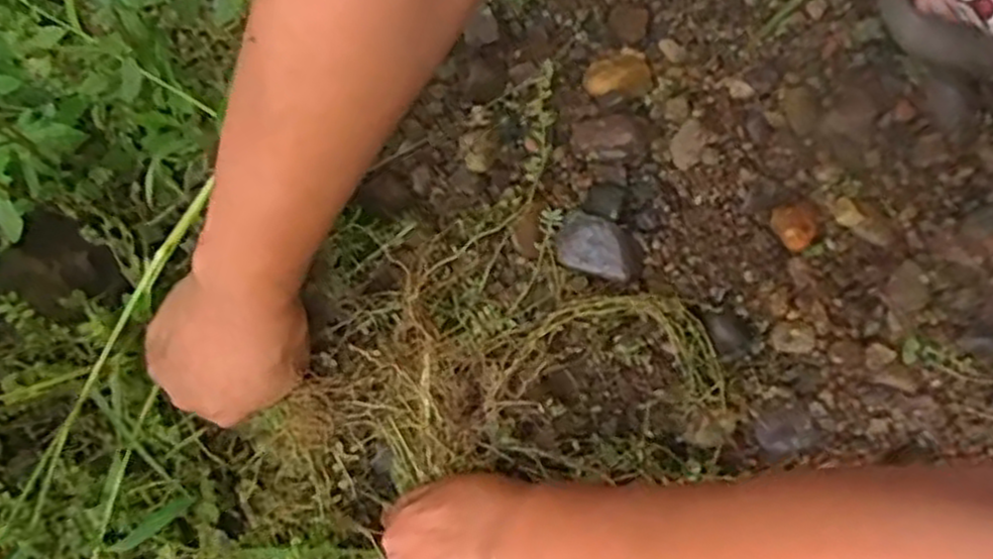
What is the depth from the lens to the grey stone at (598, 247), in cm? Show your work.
Edges: (555, 235), (642, 262)
True span across the view ~ 5.6 cm
Span in pixels = sqrt((642 - 555)**2 + (262 - 235)**2) = 91 px
Focal length ~ 790 px
Distance from the camera = focal length * true span / span in pixels = 790 * 5.6 / 91 = 48.6 cm
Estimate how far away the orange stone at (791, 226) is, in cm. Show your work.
Edges: (797, 201), (797, 252)
True span across the view ~ 3.2 cm
Span in pixels = 252 - 201 = 51 px
Distance from the camera = focal length * true span / span in pixels = 790 * 3.2 / 51 = 49.6 cm
